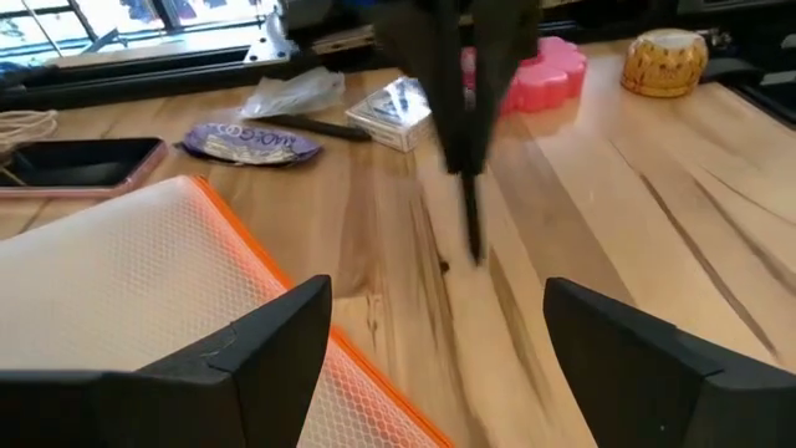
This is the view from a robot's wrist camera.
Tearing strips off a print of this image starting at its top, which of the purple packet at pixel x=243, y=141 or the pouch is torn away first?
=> The purple packet
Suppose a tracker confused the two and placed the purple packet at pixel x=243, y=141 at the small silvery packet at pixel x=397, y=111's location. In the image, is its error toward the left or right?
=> Right
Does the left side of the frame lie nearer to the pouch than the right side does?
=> Yes
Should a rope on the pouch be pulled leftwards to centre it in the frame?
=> No
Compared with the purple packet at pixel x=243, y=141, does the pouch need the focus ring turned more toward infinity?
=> No
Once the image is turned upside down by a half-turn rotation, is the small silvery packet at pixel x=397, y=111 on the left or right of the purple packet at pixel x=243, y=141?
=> Left
